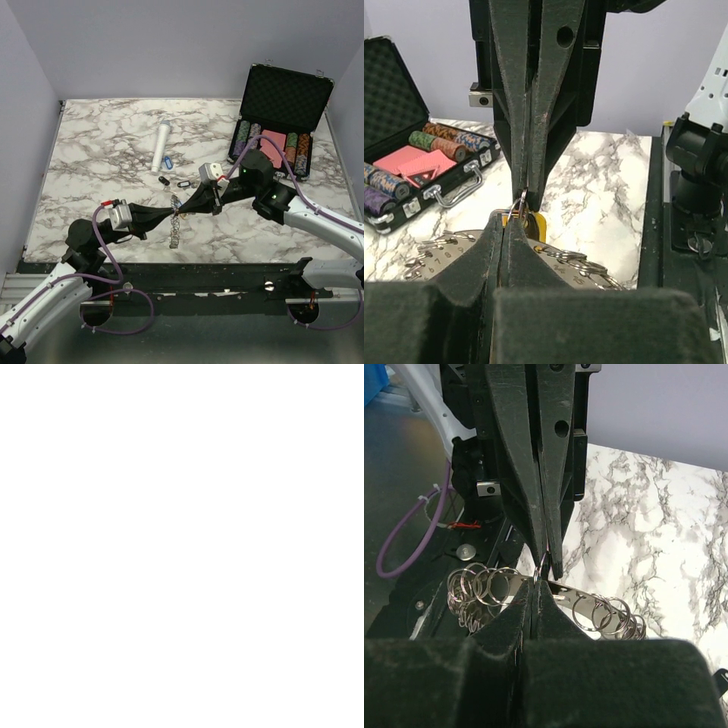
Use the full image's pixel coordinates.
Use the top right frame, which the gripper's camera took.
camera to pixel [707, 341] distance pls 0.032 m
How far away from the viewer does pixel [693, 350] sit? 0.031 m
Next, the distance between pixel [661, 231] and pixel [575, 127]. 0.358 m
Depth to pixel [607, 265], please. 0.460 m
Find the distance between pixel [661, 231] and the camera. 0.516 m
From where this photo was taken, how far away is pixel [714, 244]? 0.472 m
